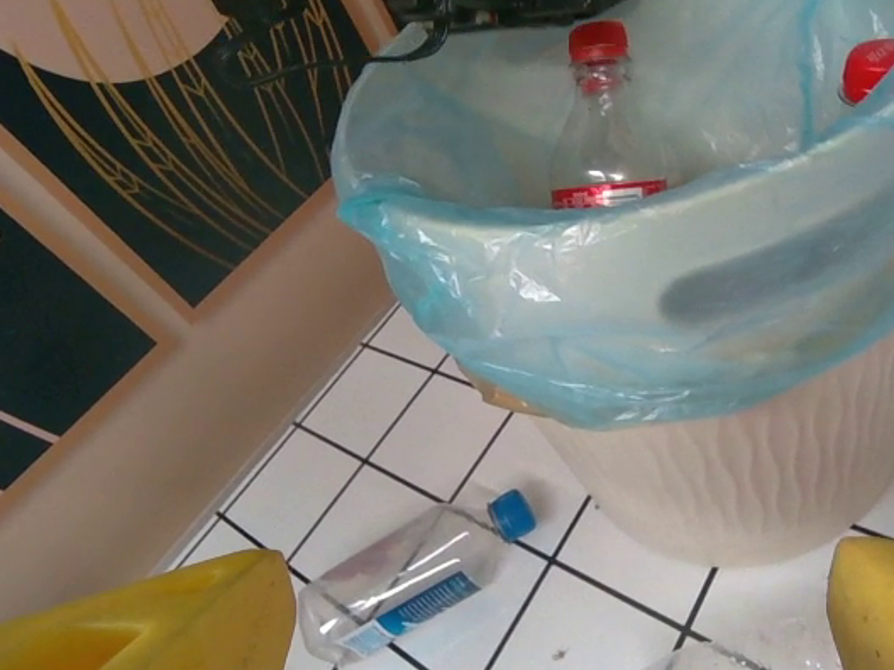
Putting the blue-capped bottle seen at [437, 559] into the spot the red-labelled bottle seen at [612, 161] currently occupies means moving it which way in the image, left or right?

right

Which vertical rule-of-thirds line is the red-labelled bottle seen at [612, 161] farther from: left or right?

left

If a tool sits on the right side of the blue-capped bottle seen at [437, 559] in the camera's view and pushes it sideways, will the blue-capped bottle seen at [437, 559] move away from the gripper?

yes

